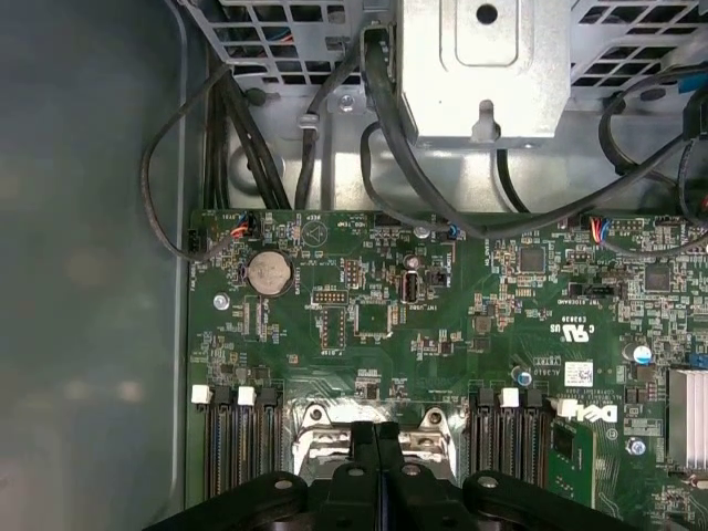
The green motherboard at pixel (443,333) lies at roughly 8.1 in from the camera.
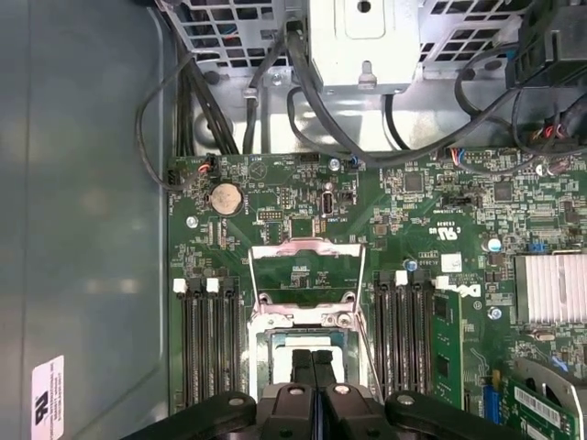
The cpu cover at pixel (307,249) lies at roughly 9.2 in from the camera.
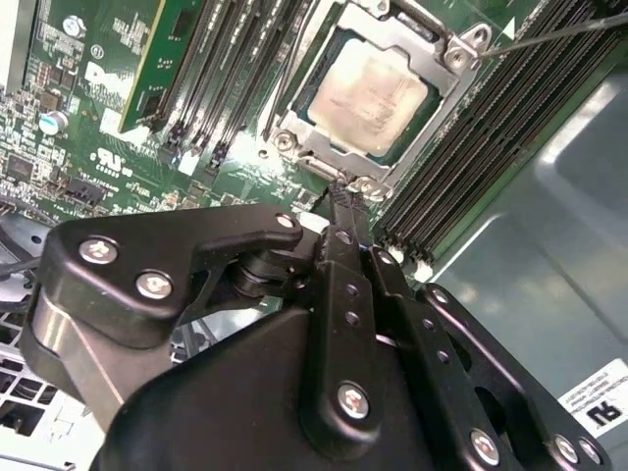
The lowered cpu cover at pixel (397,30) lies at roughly 6.2 in from the camera.
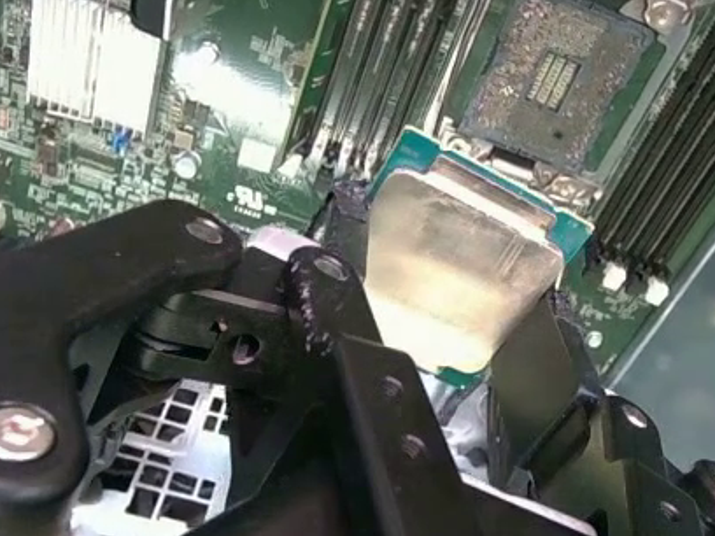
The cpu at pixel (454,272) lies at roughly 5.7 in from the camera.
